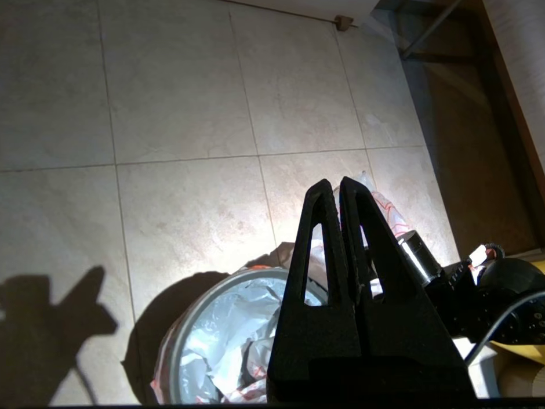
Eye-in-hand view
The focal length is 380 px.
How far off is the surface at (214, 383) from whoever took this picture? 559 mm
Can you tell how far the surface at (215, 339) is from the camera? 548 mm
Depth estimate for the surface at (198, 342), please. 521 mm
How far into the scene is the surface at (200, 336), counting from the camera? 521 mm
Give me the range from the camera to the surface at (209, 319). 529 mm
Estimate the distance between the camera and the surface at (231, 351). 586 mm
